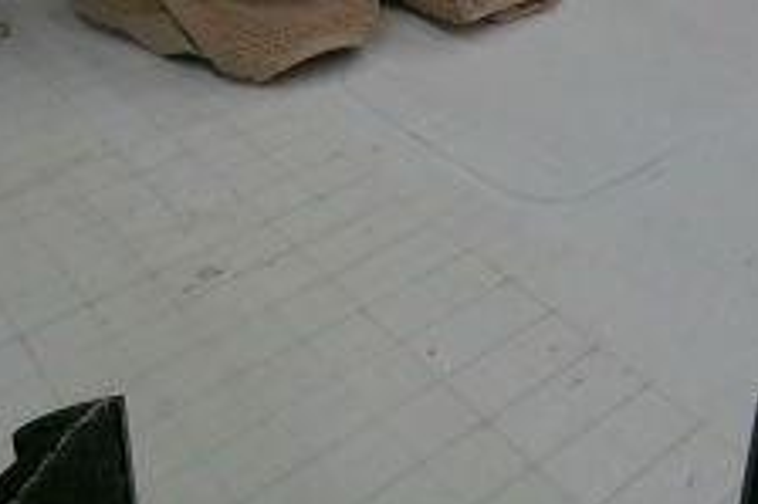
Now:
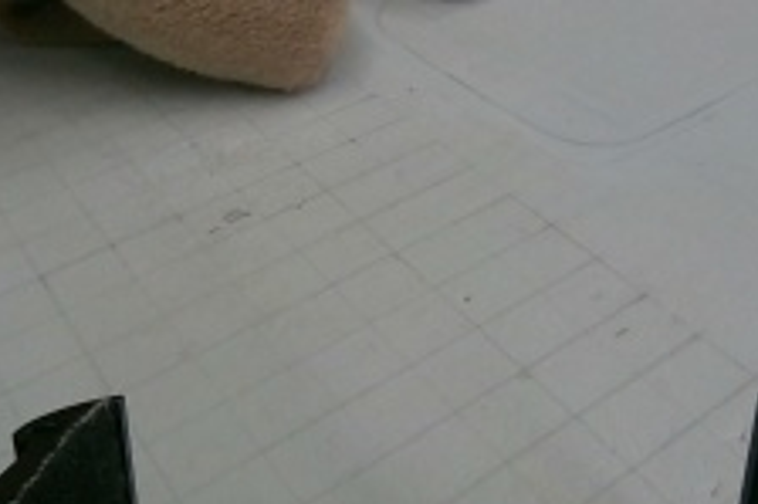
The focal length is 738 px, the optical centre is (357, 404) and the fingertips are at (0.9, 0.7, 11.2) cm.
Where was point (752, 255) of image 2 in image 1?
[697, 306]
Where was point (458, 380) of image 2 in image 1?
[423, 432]
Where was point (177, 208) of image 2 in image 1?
[151, 265]
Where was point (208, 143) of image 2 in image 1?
[180, 202]
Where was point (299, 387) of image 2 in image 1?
[272, 441]
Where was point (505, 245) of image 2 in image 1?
[467, 299]
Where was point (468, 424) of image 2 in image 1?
[433, 475]
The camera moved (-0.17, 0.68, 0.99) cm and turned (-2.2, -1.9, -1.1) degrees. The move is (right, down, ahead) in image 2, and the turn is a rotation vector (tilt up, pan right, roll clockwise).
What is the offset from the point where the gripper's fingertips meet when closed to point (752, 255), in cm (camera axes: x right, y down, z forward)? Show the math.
In image 1: (697, 306)
Lens distortion: small
Without the rotation = (697, 306) rotated by (2.2, 1.9, 1.1) degrees = (731, 282)
Disparity in y = 282 - 255 = 27 px
Pixels from centre = 282 - 404 = -122 px
Depth = (focal length · move down - pixels from centre · move ahead) / disparity = (738 · 0.68 - (-122) · 0.99) / 27 = (501.84 - (-120.78)) / 27 = 622.62 / 27 = 23.1 cm
Right of the camera = (x - centre x) · depth / focal length = (752 - 357) · 23.1 / 738 = 12.4 cm
Down from the camera = (y - centre y) · depth / focal length = (255 - 404) · 23.1 / 738 = -4.7 cm
Offset = (right, down, depth) - fingertips = (12.4, -4.7, 23.1) - (0.9, 0.7, 11.2) = (11.5, -5.4, 11.9) cm
Is that point where the fingertips would close? no
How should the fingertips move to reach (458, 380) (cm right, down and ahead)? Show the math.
In image 1: (423, 432)
Lens distortion: small
Without the rotation = (423, 432) rotated by (2.2, 1.9, 1.1) degrees = (447, 405)
Disparity in y = 405 - 380 = 25 px
Pixels from centre = 405 - 404 = 1 px
Depth = (focal length · move down - pixels from centre · move ahead) / disparity = (738 · 0.68 - 1 · 0.99) / 25 = (501.84 - 0.99) / 25 = 500.85 / 25 = 20.0 cm
Right of the camera = (x - centre x) · depth / focal length = (458 - 357) · 20.0 / 738 = 2.7 cm
Down from the camera = (y - centre y) · depth / focal length = (380 - 404) · 20.0 / 738 = -0.7 cm
Offset = (right, down, depth) - fingertips = (2.7, -0.7, 20.0) - (0.9, 0.7, 11.2) = (1.8, -1.4, 8.8) cm
Is that point where the fingertips would close? no
